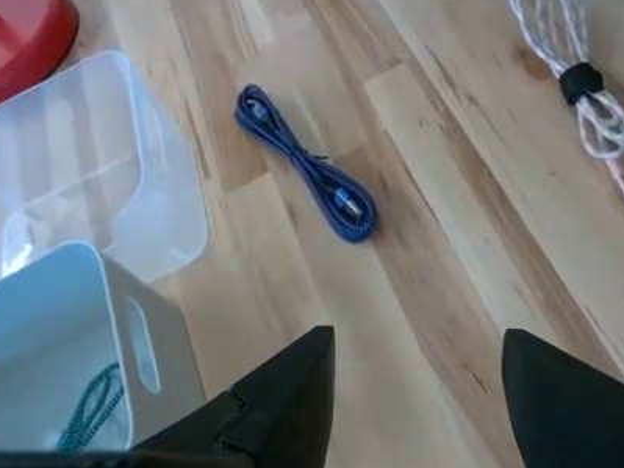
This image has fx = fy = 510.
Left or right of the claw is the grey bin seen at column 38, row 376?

Left

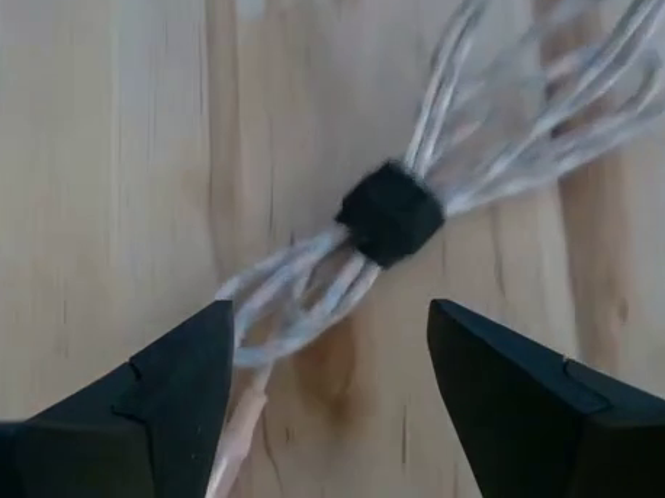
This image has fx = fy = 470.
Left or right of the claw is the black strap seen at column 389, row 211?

Right

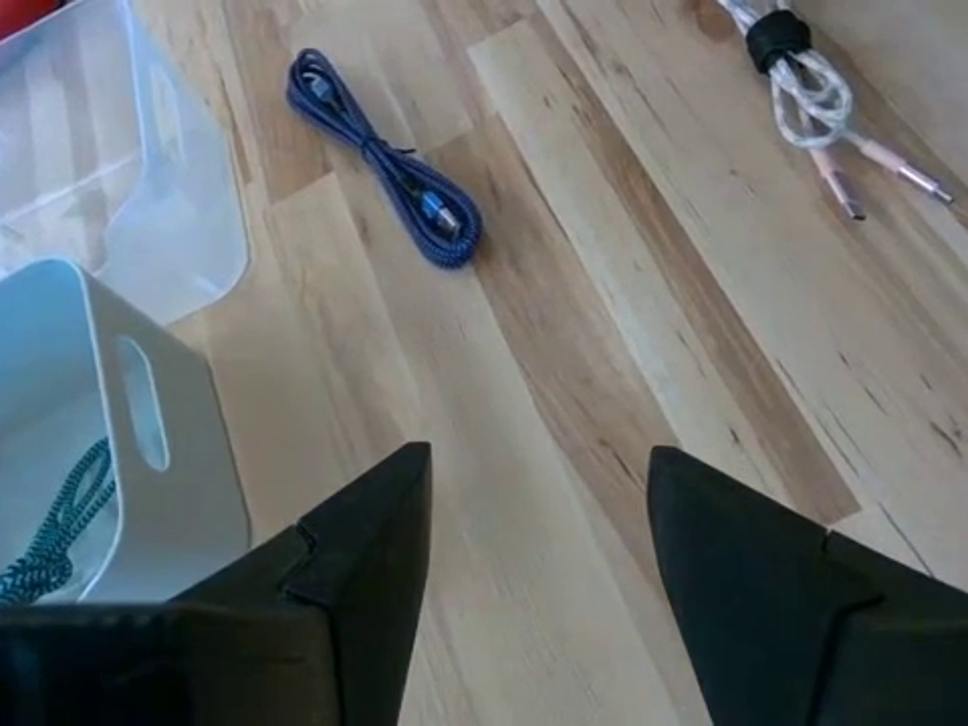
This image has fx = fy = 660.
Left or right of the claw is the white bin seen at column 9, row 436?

Left

